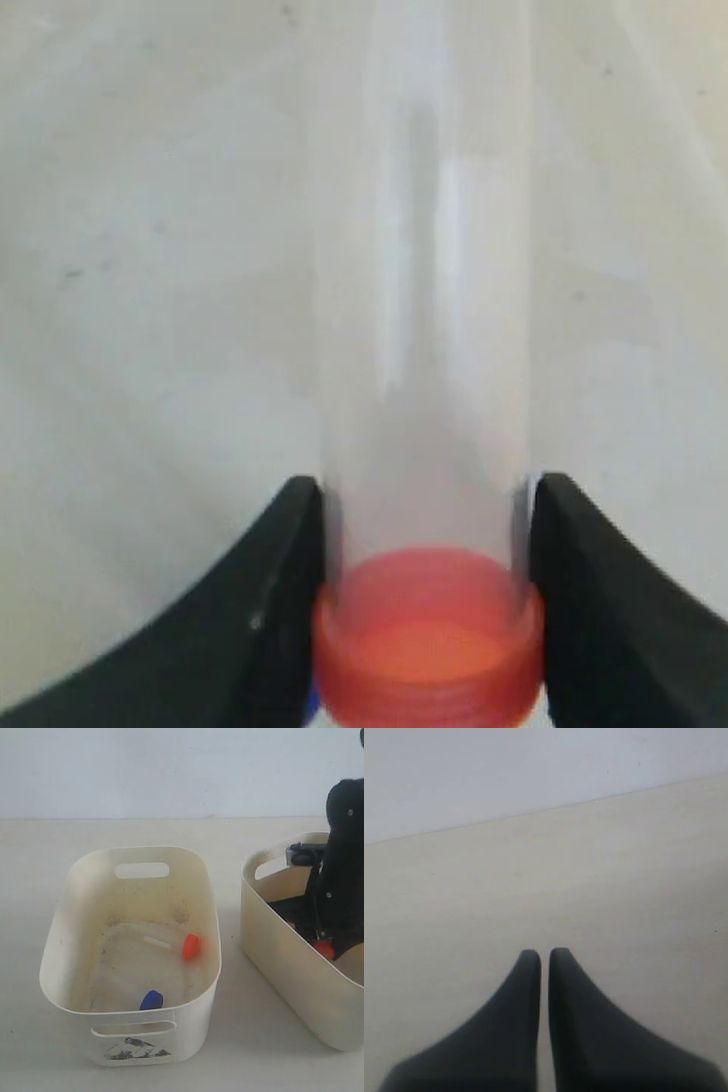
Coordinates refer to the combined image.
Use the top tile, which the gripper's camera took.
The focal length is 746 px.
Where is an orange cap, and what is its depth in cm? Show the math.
Location: (426, 654)
Opposite edges: (314, 637), (541, 637)
Apparent span = 541 - 314 = 227 px
True span ≈ 2.9 cm
Depth = focal length × true span / apparent span = 746 × 2.9 / 227 = 9.5 cm
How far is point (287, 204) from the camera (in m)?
0.132
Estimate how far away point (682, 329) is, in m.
0.139
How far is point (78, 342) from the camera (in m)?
0.139
